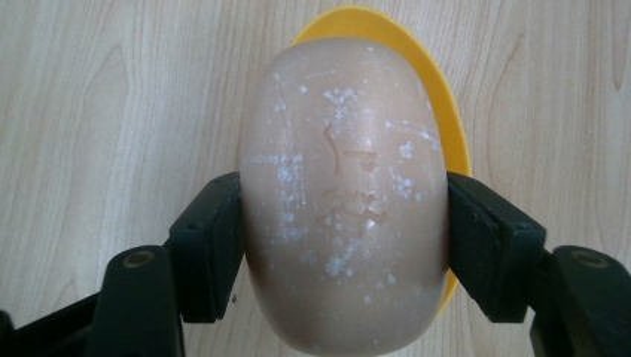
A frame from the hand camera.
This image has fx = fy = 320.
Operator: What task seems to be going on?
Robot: Gripping a smooth, rounded beige object
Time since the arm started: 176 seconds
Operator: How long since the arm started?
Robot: The arm started 176 seconds ago.
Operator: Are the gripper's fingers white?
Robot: No, they're black.
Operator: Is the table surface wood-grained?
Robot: Yes, the surface has a wood-grain pattern.
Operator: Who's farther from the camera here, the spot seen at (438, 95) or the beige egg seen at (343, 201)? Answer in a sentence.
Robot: Between the beige egg seen at (343, 201) and the spot seen at (438, 95), the one that lies farther from the camera is the spot seen at (438, 95).
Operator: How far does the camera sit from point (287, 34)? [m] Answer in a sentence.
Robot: The estimated depth of point (287, 34) from the camera is 0.184 meters.
